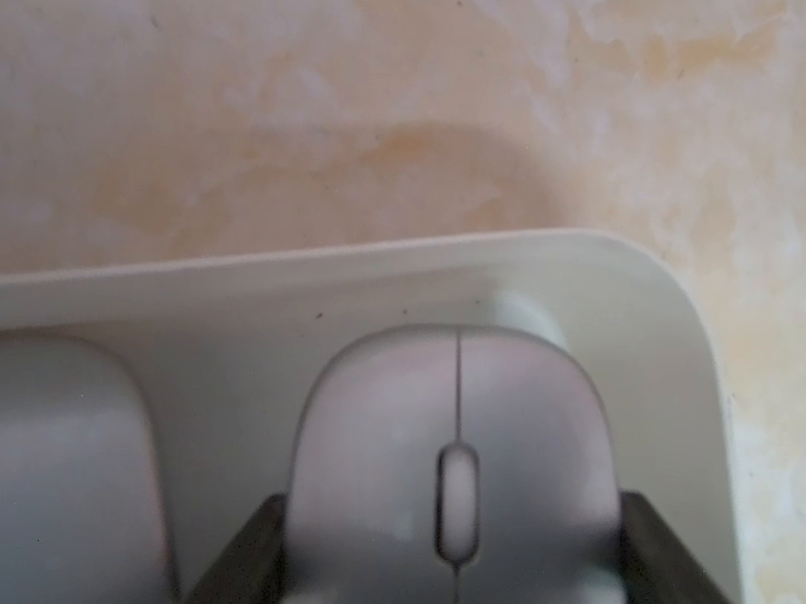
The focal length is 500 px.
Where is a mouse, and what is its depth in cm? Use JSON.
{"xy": [453, 584], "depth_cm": 7.5}
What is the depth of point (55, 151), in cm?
10.0
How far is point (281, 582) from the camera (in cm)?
7.8
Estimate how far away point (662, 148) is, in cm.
14.3
